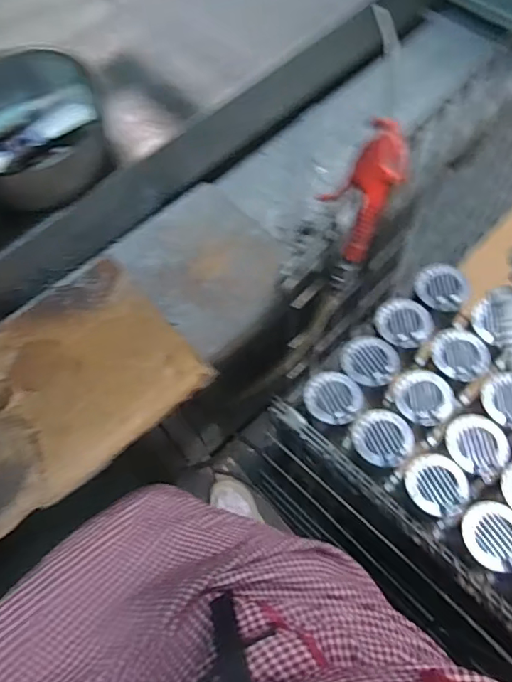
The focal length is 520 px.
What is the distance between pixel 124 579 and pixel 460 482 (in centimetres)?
47.4

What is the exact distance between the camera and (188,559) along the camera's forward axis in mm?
576

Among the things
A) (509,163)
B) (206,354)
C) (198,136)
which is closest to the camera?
(206,354)

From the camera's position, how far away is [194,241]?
2.040 ft

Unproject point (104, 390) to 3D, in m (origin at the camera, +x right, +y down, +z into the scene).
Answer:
(-0.152, 0.051, 0.523)

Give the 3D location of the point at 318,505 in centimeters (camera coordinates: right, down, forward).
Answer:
(11.7, 31.2, 95.9)

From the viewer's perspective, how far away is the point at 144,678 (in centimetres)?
47.3

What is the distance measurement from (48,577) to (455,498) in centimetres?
53.2

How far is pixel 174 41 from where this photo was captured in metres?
0.749

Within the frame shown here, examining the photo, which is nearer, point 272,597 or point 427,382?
point 272,597

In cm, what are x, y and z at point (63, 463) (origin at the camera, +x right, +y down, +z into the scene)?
(-18.7, 12.0, 50.0)

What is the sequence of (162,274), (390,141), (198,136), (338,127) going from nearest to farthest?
(390,141) < (162,274) < (198,136) < (338,127)

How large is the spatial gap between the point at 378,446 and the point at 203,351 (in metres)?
0.356

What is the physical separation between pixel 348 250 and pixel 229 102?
26.5 centimetres

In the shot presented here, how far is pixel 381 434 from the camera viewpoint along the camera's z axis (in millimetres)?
779

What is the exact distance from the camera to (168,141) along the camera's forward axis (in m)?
0.639

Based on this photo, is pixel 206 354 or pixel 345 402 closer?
pixel 206 354

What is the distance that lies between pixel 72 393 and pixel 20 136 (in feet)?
0.977

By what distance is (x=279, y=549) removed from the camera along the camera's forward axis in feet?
1.807

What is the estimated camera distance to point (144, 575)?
560mm

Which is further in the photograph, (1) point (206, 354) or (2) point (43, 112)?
(2) point (43, 112)

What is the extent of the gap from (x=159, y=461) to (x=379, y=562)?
0.480 metres

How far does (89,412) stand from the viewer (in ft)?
1.691
